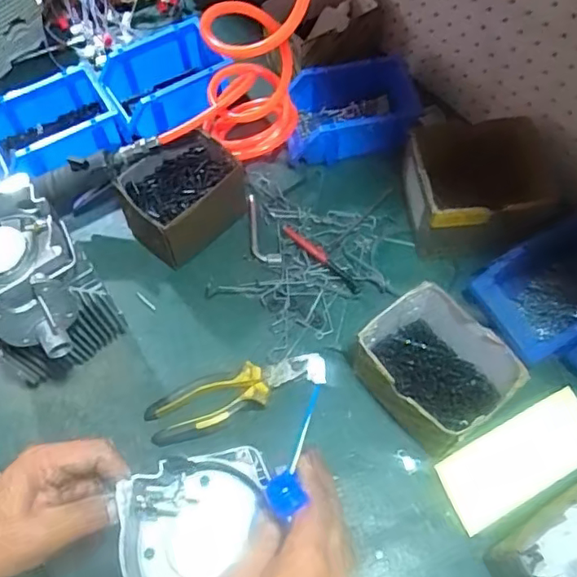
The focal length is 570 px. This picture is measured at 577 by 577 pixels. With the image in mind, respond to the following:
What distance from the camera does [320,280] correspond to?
2.353ft

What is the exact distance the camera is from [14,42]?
881mm

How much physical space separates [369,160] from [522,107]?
20.5 cm

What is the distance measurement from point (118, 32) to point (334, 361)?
670 mm

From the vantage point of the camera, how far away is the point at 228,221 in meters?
0.77

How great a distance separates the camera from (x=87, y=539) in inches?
22.77

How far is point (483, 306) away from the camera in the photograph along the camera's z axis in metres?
0.68

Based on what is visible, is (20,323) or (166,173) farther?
(166,173)

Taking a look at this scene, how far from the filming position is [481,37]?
73.3 cm

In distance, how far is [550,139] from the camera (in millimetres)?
702

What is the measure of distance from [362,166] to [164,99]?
0.29 meters

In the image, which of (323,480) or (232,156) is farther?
(232,156)

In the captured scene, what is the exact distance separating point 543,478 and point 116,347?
19.92 inches

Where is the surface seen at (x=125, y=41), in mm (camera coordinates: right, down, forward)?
(-268, -407, 946)

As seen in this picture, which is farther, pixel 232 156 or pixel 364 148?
pixel 364 148

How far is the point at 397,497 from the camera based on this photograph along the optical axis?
60.5 centimetres

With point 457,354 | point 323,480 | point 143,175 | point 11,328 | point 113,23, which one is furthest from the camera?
point 113,23

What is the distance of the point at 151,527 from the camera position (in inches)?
17.16

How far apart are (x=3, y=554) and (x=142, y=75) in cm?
69.2

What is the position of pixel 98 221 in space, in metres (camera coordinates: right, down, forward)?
(-0.256, -0.091, 0.773)

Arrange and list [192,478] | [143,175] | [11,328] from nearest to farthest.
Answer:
[192,478]
[11,328]
[143,175]

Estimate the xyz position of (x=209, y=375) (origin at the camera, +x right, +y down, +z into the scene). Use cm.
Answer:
(-9.1, 10.0, 66.2)

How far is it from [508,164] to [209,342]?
0.43 metres
